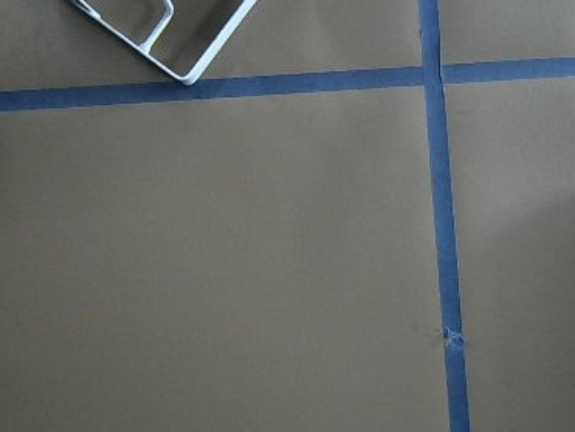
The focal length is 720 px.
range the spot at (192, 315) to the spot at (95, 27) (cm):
15
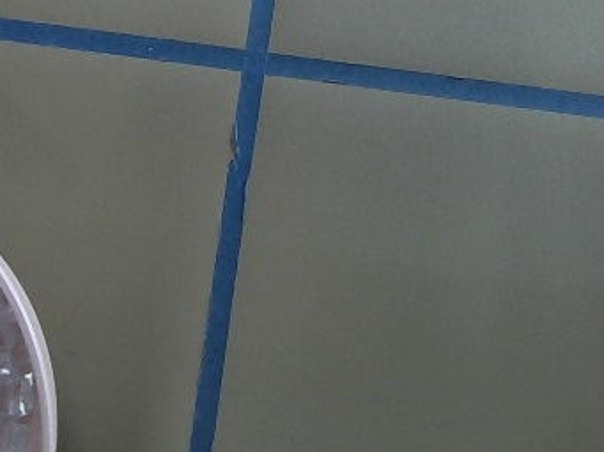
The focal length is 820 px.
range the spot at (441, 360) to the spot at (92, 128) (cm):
19
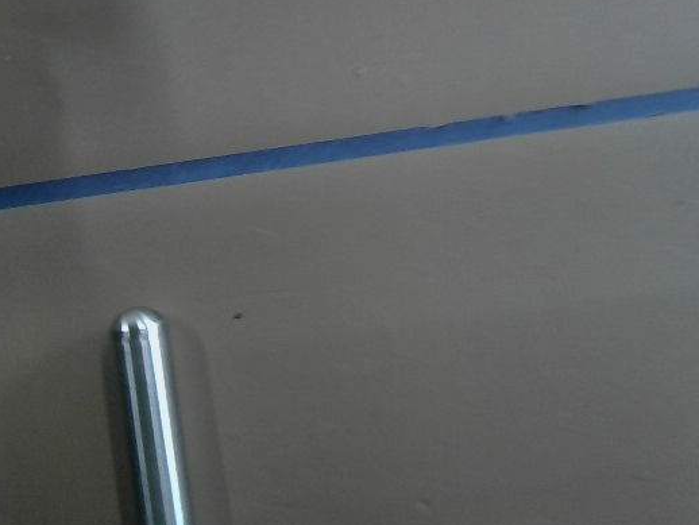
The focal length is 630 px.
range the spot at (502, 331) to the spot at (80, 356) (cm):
19
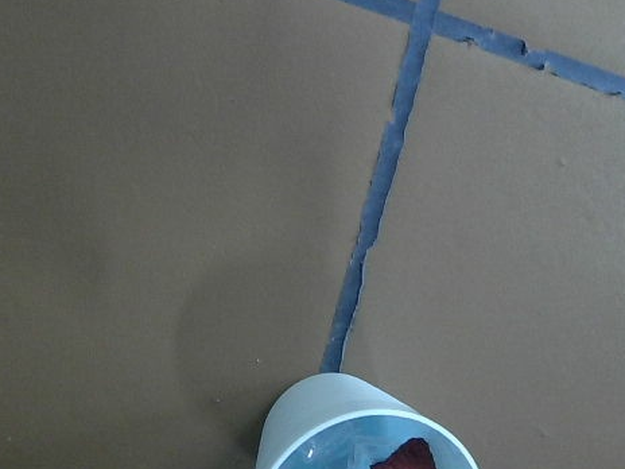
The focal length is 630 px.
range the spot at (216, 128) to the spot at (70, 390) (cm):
12
